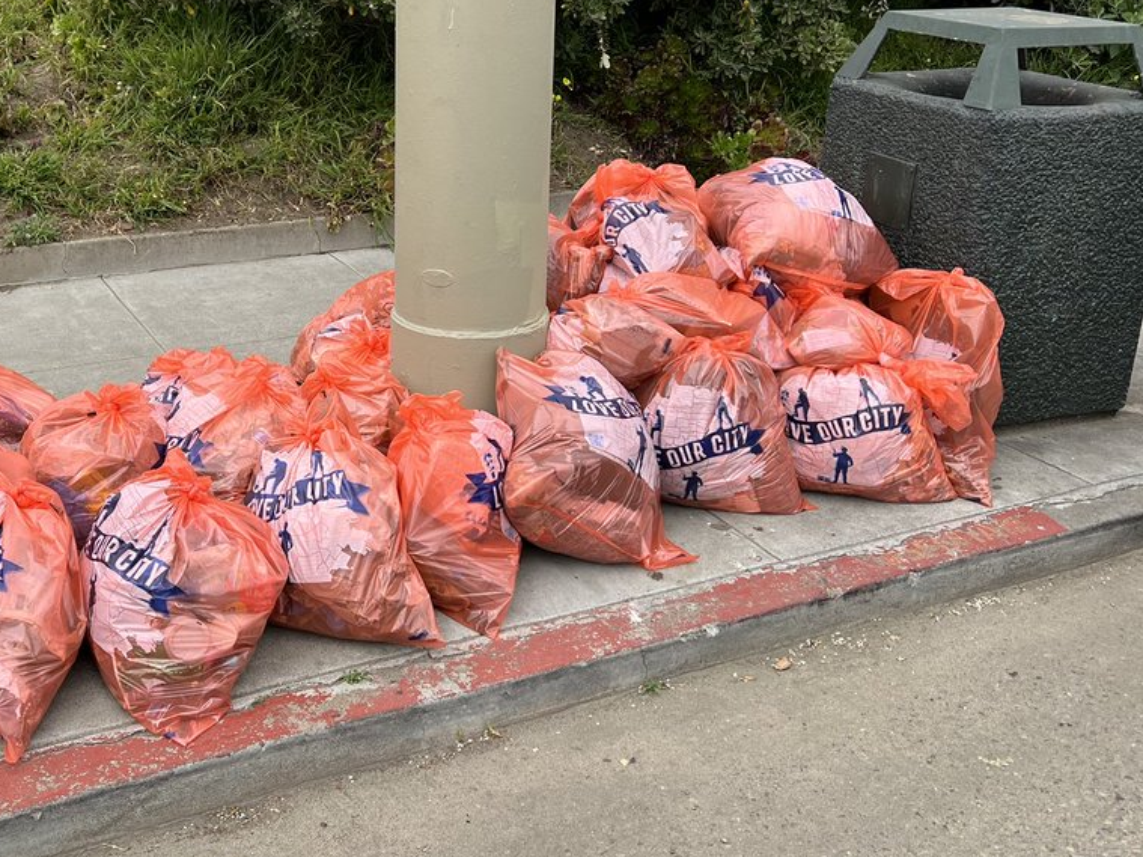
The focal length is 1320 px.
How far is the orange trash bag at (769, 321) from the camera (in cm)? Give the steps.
Edge pixels: (729, 246), (779, 371)
True size: about 42.7 cm
Apparent size = sqrt((779 - 729)^2 + (371 - 246)^2) = 135 px
Depth = focal length * true size / apparent size = 1320 * 42.7 / 135 = 417.5 cm
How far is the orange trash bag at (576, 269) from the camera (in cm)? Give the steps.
Edge pixels: (555, 216), (552, 311)
True size: about 31.3 cm
Apparent size = sqrt((555 - 552)^2 + (311 - 216)^2) = 95 px
Depth = focal length * true size / apparent size = 1320 * 31.3 / 95 = 434.9 cm
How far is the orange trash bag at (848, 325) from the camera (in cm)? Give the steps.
Edge pixels: (783, 337), (913, 337)
True size: about 39.0 cm
Apparent size = 913 - 783 = 130 px
Depth = focal length * true size / apparent size = 1320 * 39.0 / 130 = 396.0 cm
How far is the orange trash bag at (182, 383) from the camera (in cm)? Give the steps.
Edge pixels: (155, 413), (232, 353)
True size: about 27.5 cm
Apparent size = sqrt((232 - 155)^2 + (413 - 353)^2) = 98 px
Depth = focal length * true size / apparent size = 1320 * 27.5 / 98 = 370.4 cm
